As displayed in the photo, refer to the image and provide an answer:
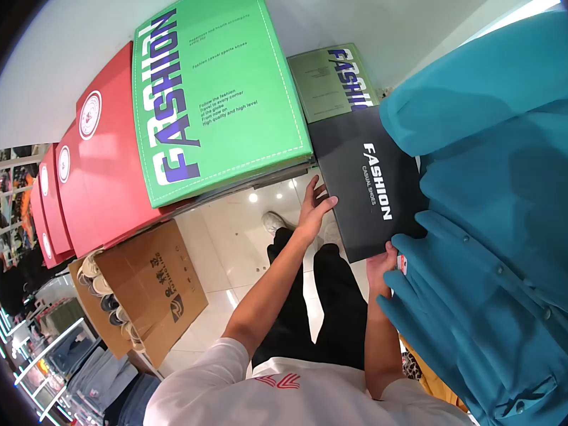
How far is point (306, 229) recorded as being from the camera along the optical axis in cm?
45.9

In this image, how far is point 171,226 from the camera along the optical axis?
1324 millimetres

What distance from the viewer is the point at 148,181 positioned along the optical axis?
0.241 metres

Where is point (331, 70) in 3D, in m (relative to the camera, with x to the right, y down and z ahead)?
(0.121, -0.397, 0.502)

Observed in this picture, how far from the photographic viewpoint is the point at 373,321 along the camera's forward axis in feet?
1.379

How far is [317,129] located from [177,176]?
30.5 cm

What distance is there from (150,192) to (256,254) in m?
1.126

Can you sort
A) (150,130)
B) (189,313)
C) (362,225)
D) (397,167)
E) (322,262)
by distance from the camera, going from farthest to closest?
(189,313) > (322,262) > (362,225) > (397,167) > (150,130)

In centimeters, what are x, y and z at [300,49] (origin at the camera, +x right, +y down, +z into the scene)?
(3.6, -47.6, 50.2)

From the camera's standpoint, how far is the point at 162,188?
0.240 m

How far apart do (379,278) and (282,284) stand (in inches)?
9.49

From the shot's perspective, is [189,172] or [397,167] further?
[397,167]

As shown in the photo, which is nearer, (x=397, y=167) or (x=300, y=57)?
(x=397, y=167)

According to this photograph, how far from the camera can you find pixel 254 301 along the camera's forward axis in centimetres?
39.6

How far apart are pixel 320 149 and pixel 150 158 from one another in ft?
1.071

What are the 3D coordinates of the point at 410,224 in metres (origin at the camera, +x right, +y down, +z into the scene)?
(0.287, 0.025, 0.438)

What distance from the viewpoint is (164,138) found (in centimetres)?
22.9

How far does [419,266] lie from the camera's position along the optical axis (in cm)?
32.7

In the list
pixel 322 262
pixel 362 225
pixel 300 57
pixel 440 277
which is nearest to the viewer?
pixel 440 277

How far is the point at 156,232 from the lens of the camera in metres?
1.157

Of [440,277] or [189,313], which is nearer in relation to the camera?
[440,277]

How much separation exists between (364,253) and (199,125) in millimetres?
421

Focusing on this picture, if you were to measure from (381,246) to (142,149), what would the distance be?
496 mm
